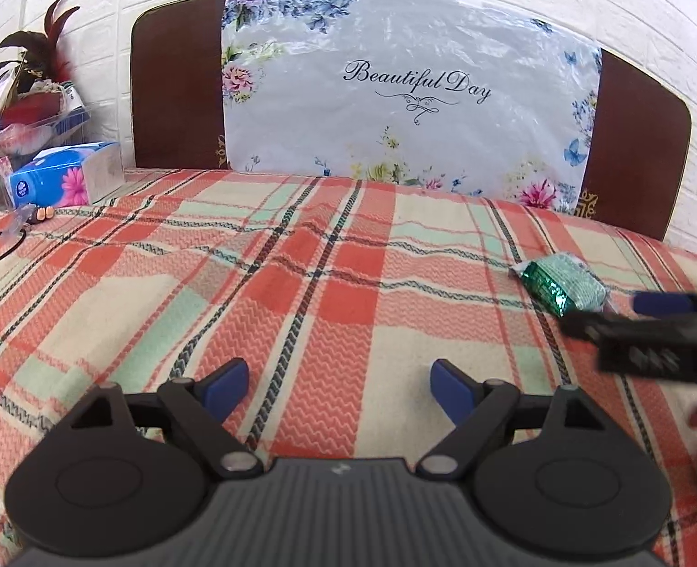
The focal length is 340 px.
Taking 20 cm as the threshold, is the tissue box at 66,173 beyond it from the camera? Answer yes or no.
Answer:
yes
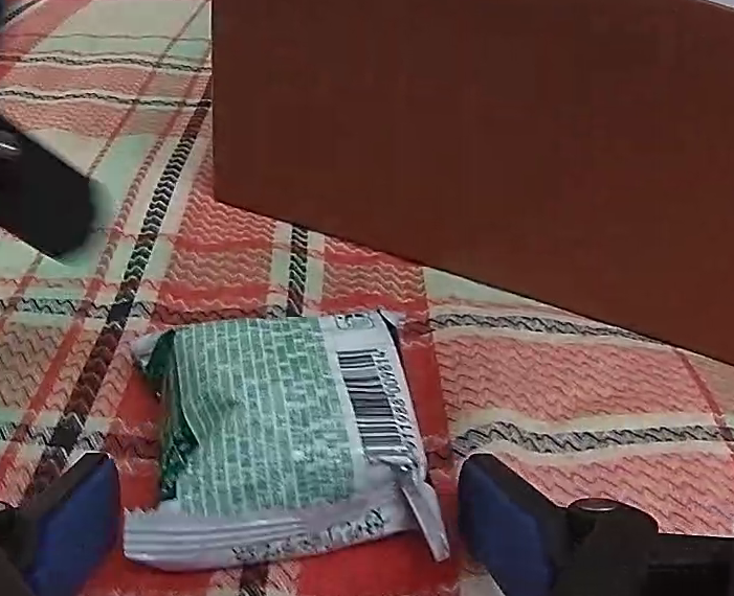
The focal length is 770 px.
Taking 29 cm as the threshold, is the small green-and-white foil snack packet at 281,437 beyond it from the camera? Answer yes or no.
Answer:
no
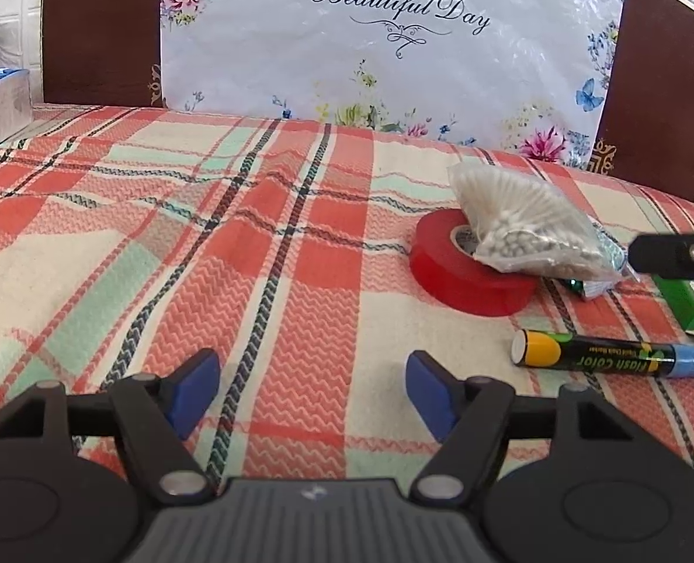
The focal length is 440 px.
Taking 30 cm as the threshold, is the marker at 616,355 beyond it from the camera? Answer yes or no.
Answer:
no
